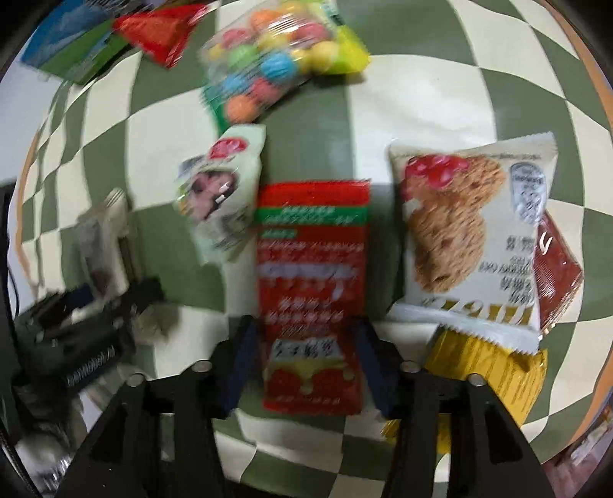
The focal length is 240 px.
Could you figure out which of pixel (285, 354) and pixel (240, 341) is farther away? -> pixel (285, 354)
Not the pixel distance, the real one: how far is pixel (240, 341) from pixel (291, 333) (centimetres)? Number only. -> 3.6
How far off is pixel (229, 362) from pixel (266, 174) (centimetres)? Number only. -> 9.0
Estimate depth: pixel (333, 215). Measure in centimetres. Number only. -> 10.6
